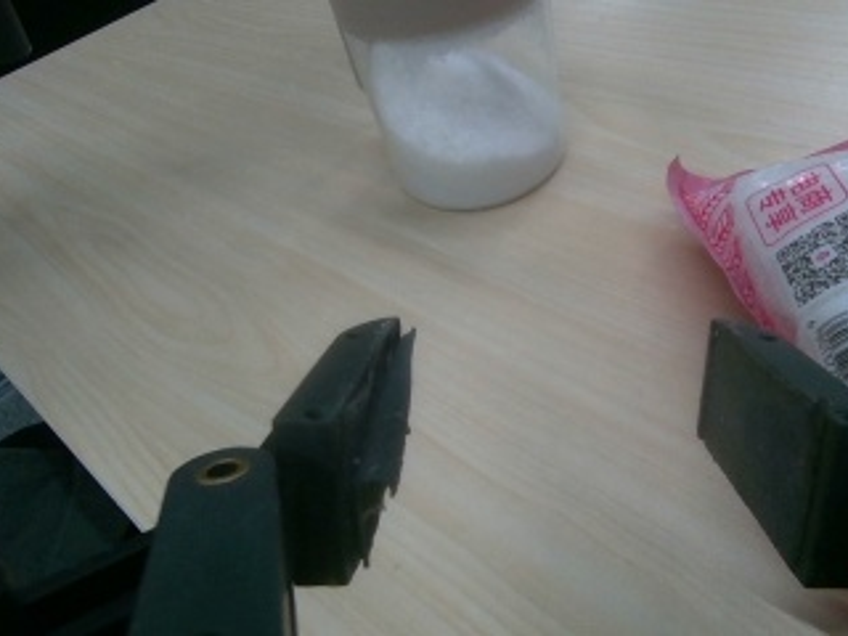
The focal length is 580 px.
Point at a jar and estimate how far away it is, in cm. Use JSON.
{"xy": [451, 59], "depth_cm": 19.3}
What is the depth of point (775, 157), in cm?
23.5
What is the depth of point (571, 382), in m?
0.184
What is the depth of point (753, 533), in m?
0.146
